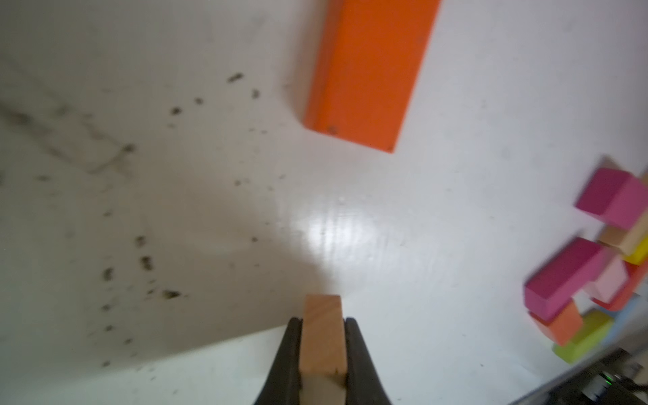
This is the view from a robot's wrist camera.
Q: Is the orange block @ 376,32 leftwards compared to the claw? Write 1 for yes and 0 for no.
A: 0
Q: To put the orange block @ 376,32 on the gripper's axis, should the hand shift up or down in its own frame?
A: up
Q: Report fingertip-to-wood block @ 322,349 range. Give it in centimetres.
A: roughly 2.8 centimeters
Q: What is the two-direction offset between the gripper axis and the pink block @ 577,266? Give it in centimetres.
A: right: 18.2 centimeters, then down: 2.4 centimeters
